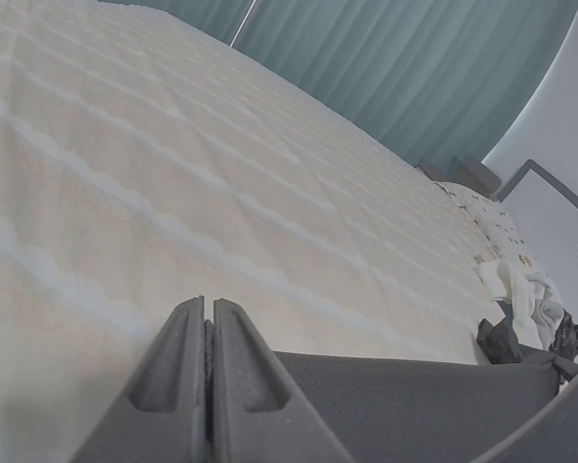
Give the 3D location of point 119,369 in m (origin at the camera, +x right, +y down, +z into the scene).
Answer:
(-0.071, 0.067, 0.106)

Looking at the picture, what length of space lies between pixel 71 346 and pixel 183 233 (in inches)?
4.06

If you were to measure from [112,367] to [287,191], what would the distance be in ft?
0.828

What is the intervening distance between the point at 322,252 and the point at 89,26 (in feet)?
1.719

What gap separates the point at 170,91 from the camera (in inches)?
12.26

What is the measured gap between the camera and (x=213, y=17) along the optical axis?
110.3cm

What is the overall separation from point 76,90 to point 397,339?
1.303 feet

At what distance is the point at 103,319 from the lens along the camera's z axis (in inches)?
4.45

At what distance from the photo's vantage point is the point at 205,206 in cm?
21.4

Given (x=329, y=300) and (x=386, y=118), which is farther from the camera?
(x=386, y=118)

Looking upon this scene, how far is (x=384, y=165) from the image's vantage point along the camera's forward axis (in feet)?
2.760

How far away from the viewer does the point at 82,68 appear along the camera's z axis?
217mm

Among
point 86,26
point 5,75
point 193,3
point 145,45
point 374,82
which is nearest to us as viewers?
point 5,75

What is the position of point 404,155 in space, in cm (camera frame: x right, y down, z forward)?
(75.1, -44.4, 171.1)

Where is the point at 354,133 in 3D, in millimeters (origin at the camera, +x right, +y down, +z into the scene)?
(241, -331, 948)

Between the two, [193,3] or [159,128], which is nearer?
[159,128]

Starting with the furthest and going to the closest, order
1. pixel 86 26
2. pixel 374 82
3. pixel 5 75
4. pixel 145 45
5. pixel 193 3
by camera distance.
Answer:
1. pixel 374 82
2. pixel 193 3
3. pixel 145 45
4. pixel 86 26
5. pixel 5 75

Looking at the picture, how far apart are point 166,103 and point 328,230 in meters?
0.243

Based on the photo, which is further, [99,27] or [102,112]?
[99,27]

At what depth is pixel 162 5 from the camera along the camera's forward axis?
1028 mm

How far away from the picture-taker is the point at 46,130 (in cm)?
14.3

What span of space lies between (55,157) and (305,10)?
146.3 centimetres

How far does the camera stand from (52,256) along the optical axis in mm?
108
